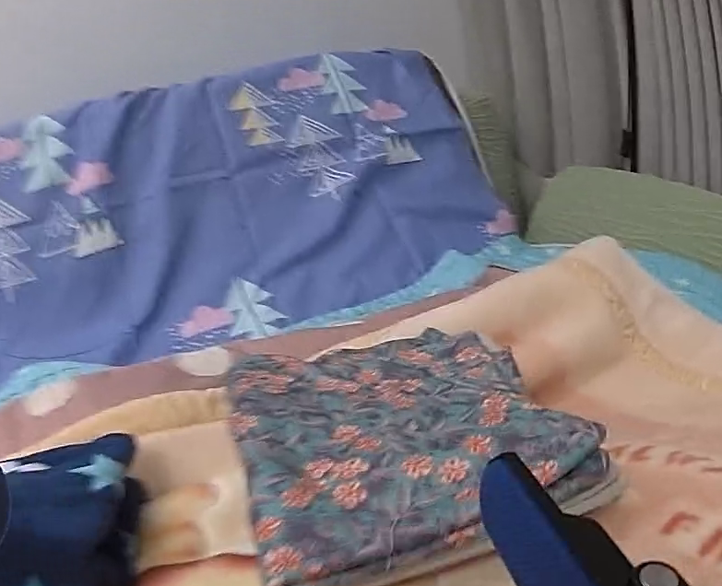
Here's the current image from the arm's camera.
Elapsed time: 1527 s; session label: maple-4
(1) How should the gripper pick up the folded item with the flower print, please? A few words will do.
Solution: Grip all layers gently, please, and keep it level.
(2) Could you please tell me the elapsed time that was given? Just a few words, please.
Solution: 1527 s
(3) Depth estimate for the spot at pixel (458, 471), please.
Solution: 334 mm
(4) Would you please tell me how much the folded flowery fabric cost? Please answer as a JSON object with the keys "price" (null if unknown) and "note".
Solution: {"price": null, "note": "I'm sorry, but the price can't be told from the photo."}
(5) Is the spot at pixel (655, 227) farther from the camera than the peach blanket at pixel (719, 439), or is it the other way around?
Solution: the spot at pixel (655, 227)
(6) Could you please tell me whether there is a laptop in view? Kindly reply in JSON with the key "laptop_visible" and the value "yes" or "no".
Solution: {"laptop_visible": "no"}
(7) Compared with the spot at pixel (260, 392), is the spot at pixel (496, 322) closer to the camera?
Solution: nope
(8) Give the depth of the spot at pixel (194, 447) relative to the camera.
Solution: 499 mm
